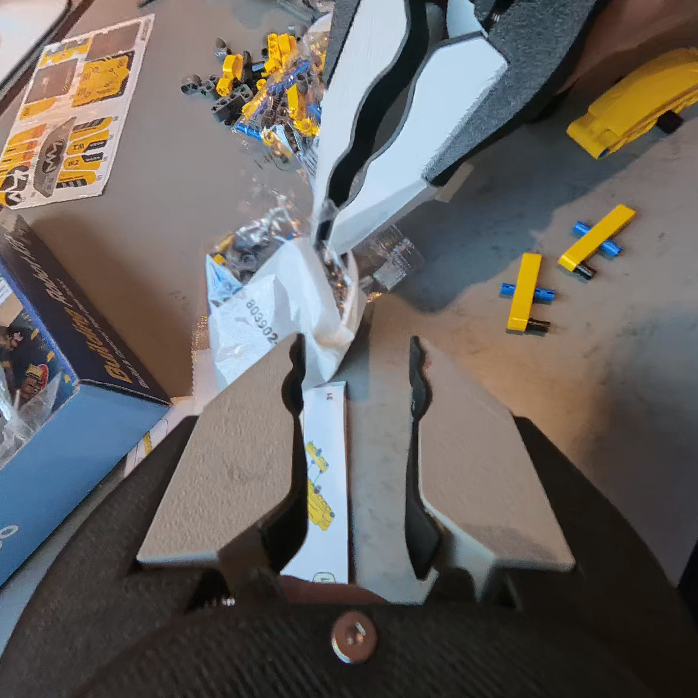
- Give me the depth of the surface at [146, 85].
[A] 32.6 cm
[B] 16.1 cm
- A
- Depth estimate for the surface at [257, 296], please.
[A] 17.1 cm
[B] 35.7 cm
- A
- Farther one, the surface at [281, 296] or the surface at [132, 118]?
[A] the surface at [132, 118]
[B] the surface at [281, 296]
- A
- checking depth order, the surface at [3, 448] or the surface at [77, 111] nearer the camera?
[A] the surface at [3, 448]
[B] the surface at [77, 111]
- A
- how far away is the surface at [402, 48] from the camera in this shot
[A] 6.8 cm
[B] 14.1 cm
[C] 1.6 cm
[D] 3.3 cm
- B
